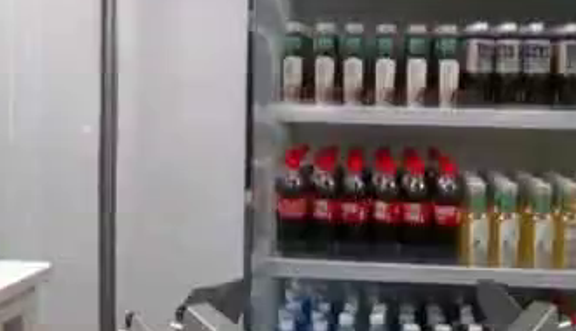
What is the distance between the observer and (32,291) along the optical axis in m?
1.032

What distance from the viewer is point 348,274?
51.28 inches

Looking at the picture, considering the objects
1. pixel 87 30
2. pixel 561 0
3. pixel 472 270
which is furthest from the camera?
pixel 87 30

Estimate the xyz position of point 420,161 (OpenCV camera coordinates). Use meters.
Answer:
(0.312, -0.011, 1.330)

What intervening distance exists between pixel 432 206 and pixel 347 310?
0.331m

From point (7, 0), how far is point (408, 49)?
1523 millimetres

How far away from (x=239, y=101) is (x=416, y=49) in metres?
0.803

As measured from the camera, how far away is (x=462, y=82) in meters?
1.309

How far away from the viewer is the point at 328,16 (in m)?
1.643

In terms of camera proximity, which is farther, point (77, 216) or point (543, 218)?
point (77, 216)

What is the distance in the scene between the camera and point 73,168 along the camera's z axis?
6.797ft

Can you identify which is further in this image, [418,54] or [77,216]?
[77,216]

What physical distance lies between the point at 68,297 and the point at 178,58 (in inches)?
36.61

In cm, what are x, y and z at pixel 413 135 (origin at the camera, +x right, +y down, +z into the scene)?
(35.6, -8.7, 160.1)

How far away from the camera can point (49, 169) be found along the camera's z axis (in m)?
2.088

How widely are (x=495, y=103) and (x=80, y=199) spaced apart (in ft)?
4.771

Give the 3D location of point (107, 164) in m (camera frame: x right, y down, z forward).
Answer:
(-0.626, -0.005, 2.041)

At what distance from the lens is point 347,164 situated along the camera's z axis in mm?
1353

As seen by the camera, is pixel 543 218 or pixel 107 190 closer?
pixel 543 218

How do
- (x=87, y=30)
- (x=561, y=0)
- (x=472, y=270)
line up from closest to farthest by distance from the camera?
1. (x=472, y=270)
2. (x=561, y=0)
3. (x=87, y=30)

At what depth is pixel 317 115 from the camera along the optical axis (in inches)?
51.96

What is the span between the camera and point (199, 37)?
6.494ft

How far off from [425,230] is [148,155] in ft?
3.589
